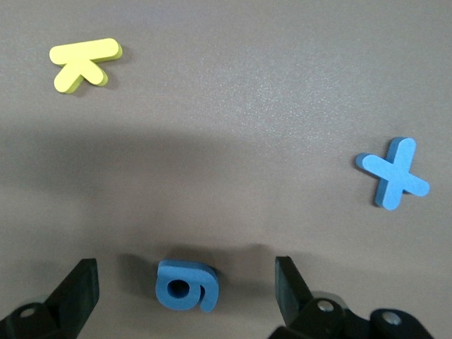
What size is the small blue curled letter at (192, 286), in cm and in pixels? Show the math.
Physical size ~ 3.2 cm
Edge pixels: (156, 283), (219, 289)
Apparent size = sqrt((219 - 156)**2 + (289 - 283)**2) = 63 px
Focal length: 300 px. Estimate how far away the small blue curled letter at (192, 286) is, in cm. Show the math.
Depth = focal length * physical size / apparent size = 300 * 3.2 / 63 = 15.2 cm
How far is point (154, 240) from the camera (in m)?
0.159
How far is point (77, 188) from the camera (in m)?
0.156
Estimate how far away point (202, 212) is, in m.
0.158
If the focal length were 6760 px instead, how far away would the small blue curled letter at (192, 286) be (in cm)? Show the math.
Depth = focal length * physical size / apparent size = 6760 * 3.2 / 63 = 343.4 cm
